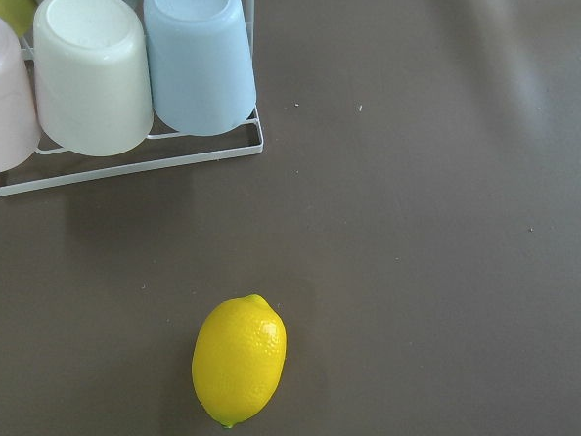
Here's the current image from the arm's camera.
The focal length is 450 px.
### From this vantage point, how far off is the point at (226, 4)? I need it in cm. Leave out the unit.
26.9

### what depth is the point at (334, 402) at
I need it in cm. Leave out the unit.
36.3

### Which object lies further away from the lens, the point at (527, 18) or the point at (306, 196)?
point at (527, 18)

